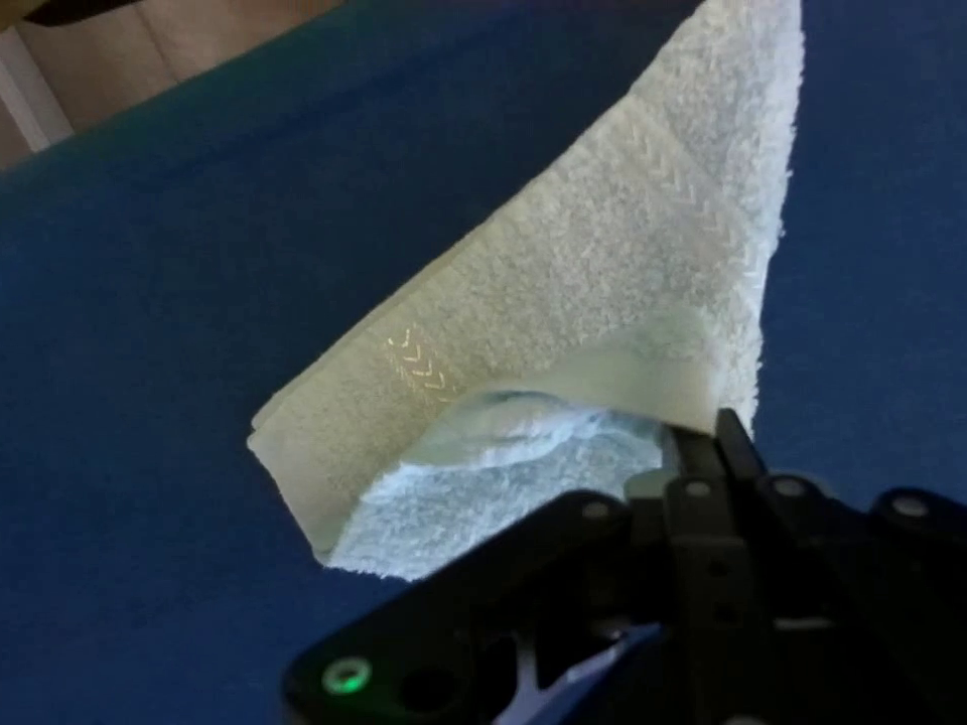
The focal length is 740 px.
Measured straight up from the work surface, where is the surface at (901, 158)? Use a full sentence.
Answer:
Relative to the work surface, the height of the surface at (901, 158) is 0.0 centimetres.
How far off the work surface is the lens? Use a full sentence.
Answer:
The camera is 22.9 centimetres above the work surface.
